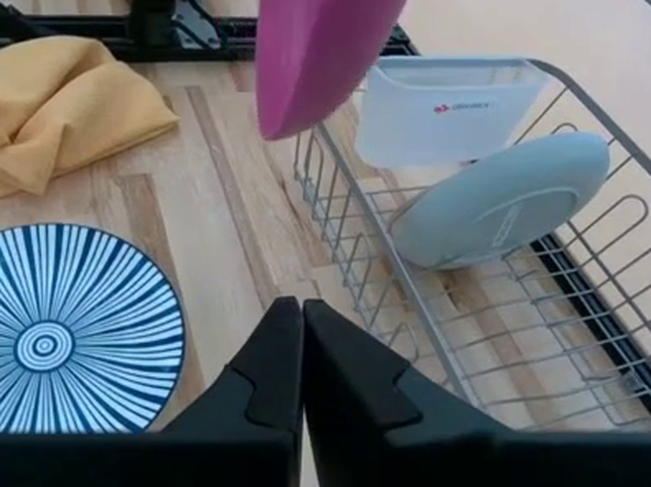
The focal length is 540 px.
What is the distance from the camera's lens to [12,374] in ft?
1.215

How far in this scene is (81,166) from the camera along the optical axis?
0.525m

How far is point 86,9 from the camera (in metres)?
0.683

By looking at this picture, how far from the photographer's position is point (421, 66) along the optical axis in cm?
53.0

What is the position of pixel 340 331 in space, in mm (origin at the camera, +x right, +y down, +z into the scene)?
(2, 14, 89)

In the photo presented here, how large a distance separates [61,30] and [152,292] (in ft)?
1.329

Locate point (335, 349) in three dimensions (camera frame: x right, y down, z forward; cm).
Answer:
(0.1, 1.6, 8.2)

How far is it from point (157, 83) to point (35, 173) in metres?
0.232

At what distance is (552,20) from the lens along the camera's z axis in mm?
1083

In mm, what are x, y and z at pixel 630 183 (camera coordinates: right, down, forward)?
(416, -84, 792)

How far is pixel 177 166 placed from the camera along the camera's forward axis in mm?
564

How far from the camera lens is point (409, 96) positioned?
19.82 inches

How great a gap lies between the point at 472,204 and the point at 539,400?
0.701 feet

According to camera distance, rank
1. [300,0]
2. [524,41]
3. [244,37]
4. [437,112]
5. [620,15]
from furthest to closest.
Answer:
[620,15] → [524,41] → [244,37] → [437,112] → [300,0]

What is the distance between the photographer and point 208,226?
529mm

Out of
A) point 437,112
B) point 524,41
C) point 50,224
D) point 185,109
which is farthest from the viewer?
point 524,41

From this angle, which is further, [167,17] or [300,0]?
[167,17]

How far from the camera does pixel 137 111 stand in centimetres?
56.1

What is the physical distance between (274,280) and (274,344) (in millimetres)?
434

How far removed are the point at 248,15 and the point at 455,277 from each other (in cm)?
48.4

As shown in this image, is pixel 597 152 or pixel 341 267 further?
pixel 341 267

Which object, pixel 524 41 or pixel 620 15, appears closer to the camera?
pixel 524 41

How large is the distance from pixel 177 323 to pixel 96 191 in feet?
0.603
